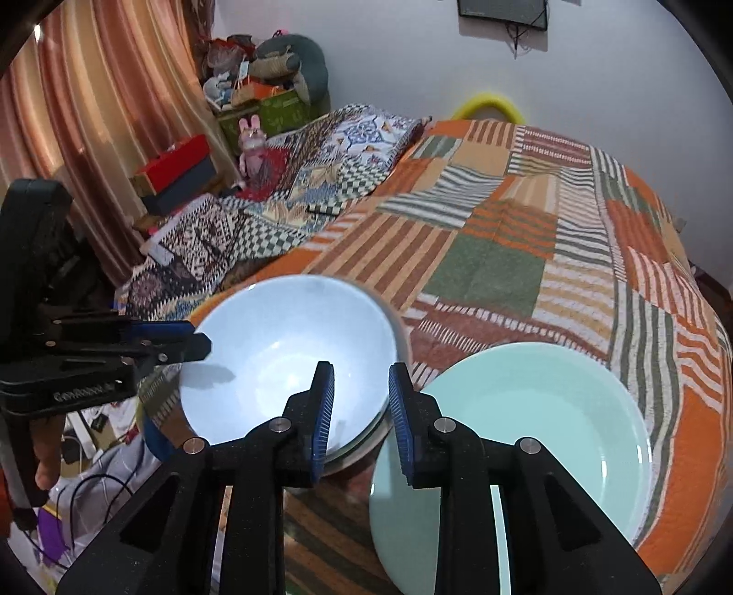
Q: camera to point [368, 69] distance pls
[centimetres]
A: approx. 112.0 centimetres
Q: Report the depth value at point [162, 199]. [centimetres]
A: approx. 70.3 centimetres
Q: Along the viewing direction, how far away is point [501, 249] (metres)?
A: approx. 0.280 metres
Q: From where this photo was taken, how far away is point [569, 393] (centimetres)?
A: approx. 15.0 centimetres
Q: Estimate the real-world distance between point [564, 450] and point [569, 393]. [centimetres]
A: approx. 4.0 centimetres
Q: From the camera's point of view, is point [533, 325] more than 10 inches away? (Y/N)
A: N
